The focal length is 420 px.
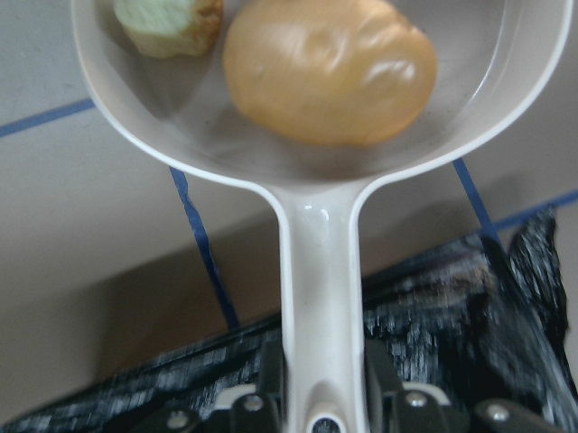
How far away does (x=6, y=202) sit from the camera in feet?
1.20

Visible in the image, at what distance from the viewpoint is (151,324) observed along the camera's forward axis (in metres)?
0.36

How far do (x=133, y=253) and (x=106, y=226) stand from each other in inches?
1.35

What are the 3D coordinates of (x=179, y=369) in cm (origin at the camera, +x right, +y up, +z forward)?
(-8.6, -11.8, 32.4)

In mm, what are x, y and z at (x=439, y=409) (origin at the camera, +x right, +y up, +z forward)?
(40, -52, 113)

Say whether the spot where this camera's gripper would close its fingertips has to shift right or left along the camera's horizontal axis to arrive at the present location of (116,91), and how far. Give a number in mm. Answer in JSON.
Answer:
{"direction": "left", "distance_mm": 96}

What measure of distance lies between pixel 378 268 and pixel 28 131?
33.9cm

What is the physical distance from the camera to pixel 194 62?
0.24m

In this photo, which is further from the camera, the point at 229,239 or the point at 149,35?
the point at 229,239

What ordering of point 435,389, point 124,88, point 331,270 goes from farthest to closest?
point 124,88 → point 331,270 → point 435,389

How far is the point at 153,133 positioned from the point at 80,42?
0.174 ft

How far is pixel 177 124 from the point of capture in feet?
0.77

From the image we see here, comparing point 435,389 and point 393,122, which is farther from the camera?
point 393,122

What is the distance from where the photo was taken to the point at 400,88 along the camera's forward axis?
22.1 centimetres

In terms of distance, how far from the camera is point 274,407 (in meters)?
0.12

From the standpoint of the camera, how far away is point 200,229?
37.3 cm

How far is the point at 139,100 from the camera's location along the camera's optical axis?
8.75 inches

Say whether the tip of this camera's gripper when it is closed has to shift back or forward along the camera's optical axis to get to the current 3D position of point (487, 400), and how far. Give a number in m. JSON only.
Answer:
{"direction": "back", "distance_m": 0.043}

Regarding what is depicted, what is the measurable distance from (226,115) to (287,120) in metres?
0.04

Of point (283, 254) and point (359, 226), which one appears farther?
point (359, 226)

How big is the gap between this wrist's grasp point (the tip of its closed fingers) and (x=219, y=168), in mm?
108

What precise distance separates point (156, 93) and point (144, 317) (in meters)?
0.20

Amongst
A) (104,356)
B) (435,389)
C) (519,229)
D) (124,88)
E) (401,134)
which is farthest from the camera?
(519,229)

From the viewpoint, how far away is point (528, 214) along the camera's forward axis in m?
0.39

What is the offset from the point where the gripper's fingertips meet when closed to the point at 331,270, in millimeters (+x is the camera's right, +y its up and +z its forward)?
(4, 37, 4)

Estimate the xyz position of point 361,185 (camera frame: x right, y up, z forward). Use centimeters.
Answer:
(2.9, 1.3, 17.1)

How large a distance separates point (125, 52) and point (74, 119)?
194 mm
